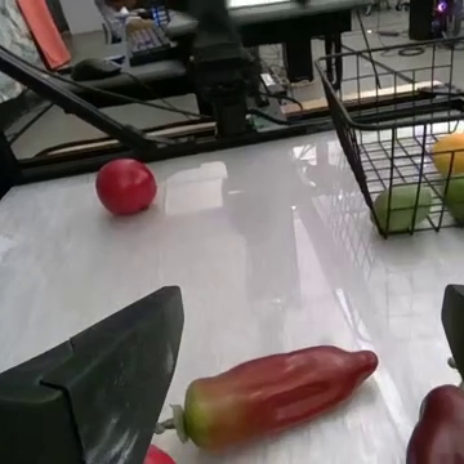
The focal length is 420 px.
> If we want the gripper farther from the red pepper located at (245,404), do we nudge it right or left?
right
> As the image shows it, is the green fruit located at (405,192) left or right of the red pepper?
right
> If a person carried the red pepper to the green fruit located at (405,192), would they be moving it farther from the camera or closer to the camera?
farther
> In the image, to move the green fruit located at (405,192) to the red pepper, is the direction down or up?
down
